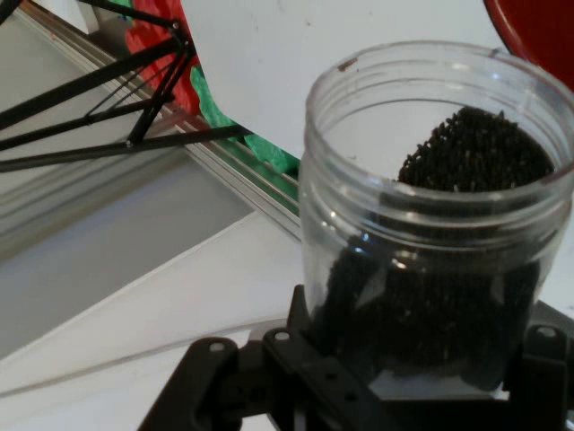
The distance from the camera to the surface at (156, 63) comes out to 1023 millimeters.
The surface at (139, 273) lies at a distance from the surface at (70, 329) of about 122 millimeters.
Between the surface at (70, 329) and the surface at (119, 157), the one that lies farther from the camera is the surface at (119, 157).
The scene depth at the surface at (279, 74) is 540 millimeters.
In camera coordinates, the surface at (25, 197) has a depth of 953 millimeters.
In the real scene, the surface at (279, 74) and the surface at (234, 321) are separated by 330 millimeters, point to point.
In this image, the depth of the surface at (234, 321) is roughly 706 millimeters.
